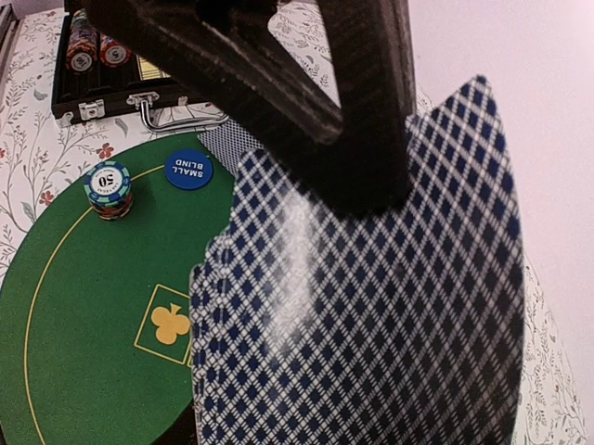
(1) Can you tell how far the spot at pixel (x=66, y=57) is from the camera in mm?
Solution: about 274 mm
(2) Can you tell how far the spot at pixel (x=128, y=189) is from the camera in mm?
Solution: about 232 mm
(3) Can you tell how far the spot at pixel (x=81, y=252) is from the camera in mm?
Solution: about 224 mm
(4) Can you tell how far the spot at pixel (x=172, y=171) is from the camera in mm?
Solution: about 287 mm
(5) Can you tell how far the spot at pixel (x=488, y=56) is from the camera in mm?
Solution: about 433 mm
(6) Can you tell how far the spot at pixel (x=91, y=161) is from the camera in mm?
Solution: about 263 mm
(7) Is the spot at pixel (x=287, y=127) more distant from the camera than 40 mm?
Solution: yep
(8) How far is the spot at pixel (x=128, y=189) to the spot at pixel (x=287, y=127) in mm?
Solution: about 224 mm
